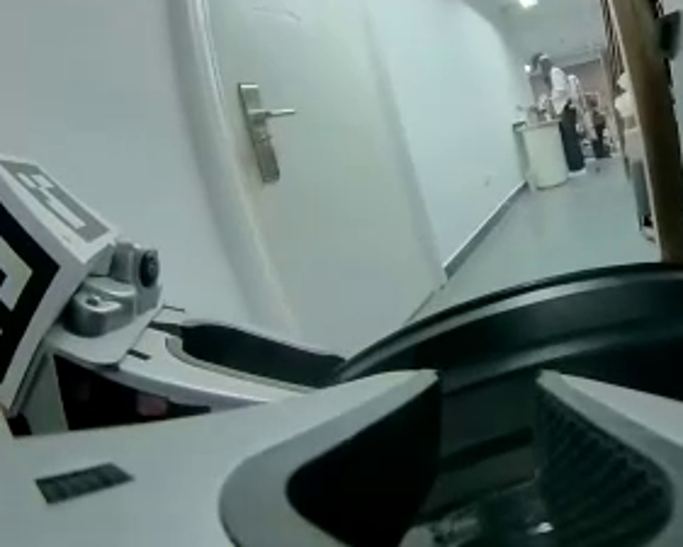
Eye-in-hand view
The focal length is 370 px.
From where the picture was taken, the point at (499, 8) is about 315.5 centimeters away.
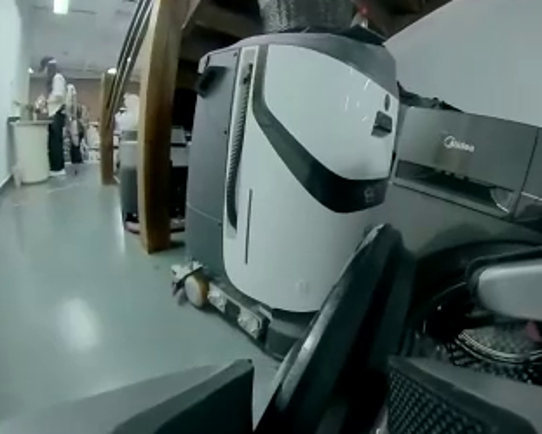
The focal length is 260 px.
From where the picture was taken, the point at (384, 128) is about 76.2 centimeters away.
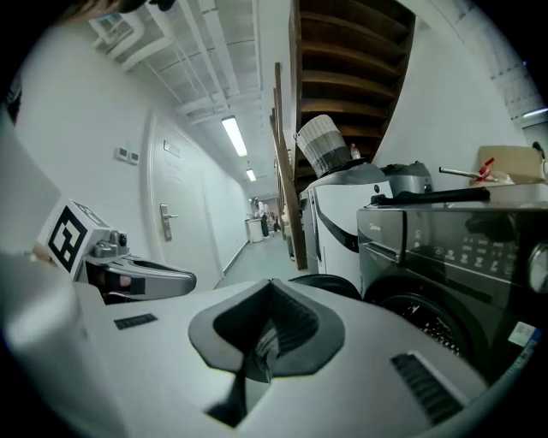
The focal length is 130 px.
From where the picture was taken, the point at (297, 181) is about 179.5 centimeters away.
